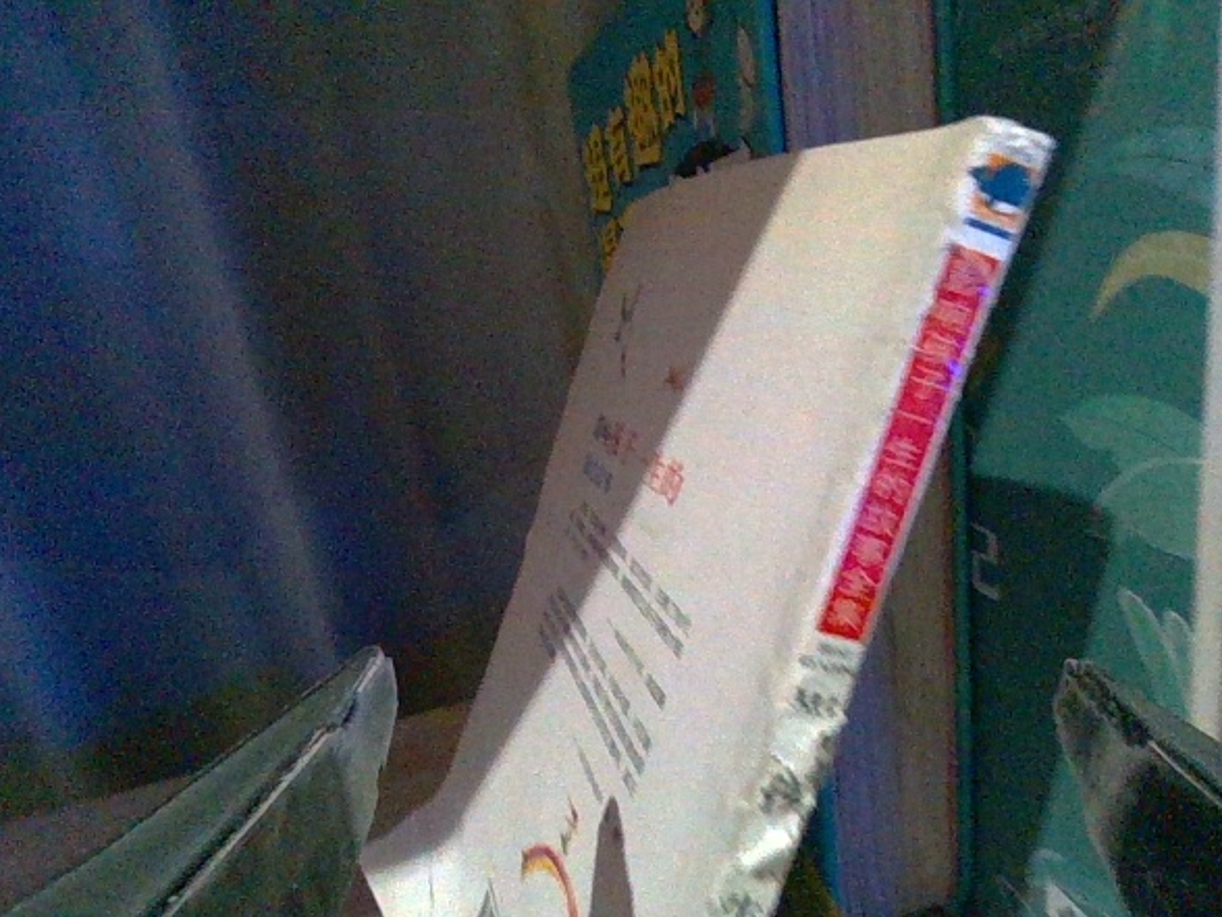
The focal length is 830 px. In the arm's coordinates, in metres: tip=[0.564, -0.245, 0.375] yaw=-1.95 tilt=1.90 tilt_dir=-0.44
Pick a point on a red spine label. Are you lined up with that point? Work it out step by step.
Red spine label: at (932, 379)
Spot straight below the gripper: (739, 798)
Offset right in the picture ≈ 0.029 m
Offset up in the picture ≈ -0.002 m
Picture right, in the arm's axes = (cos(yaw), sin(yaw)) = (cos(-1.95), sin(-1.95)) = (-0.370, -0.929)
Picture up, in the arm's axes = (-sin(yaw), cos(yaw)) = (0.929, -0.370)
Move = offset right × picture right + offset up × picture up = 0.029 × (-0.370, -0.929) + (-0.002) × (0.929, -0.370) = (-0.013, -0.026) m
New position = tip + move = (0.564, -0.245) + (-0.013, -0.026) = (0.551, -0.271) m
Length of the move = √((-0.013)² + (-0.026)²) = 0.029 m
Lined up (within 0.02 m)? 0.029 ≥ 0.02, so no
